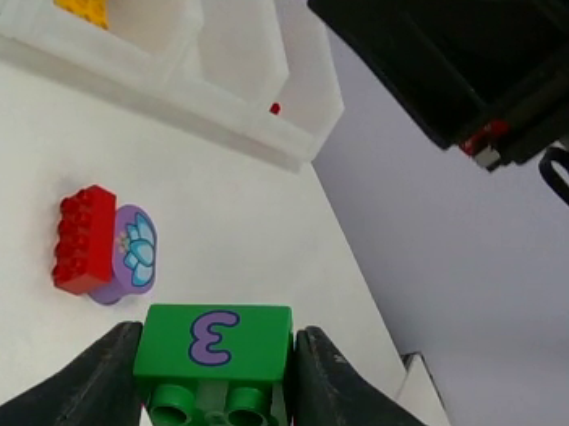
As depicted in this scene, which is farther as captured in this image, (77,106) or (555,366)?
(555,366)

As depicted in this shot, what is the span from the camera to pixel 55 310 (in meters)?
0.375

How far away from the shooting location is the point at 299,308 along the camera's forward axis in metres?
0.622

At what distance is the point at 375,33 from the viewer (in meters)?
0.253

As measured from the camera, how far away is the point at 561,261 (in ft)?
2.411

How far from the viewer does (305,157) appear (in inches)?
26.42

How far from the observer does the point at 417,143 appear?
0.755 meters

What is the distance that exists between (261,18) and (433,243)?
1.162 feet

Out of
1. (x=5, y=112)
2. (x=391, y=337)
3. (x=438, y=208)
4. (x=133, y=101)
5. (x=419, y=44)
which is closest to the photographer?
(x=419, y=44)

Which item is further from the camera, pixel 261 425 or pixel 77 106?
pixel 77 106

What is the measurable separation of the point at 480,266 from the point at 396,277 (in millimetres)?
103

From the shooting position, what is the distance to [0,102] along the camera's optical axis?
39.4 centimetres

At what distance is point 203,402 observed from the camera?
124 mm

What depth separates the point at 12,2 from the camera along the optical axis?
14.65 inches

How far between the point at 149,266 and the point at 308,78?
13.43 inches

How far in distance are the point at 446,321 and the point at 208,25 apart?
1.518 ft

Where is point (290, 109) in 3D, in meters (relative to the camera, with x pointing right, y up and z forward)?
(0.006, 0.108, 0.682)

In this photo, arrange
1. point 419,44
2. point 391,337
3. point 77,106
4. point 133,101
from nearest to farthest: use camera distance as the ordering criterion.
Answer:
point 419,44 < point 77,106 < point 133,101 < point 391,337

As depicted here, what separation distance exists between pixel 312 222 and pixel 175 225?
0.237m

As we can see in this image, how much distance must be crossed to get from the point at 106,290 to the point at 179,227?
4.69 inches

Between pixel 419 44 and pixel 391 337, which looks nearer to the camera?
pixel 419 44

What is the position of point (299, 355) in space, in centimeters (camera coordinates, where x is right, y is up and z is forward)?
(0.3, -2.9, 12.6)

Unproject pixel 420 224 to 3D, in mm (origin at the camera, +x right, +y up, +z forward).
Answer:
(163, -15, 783)
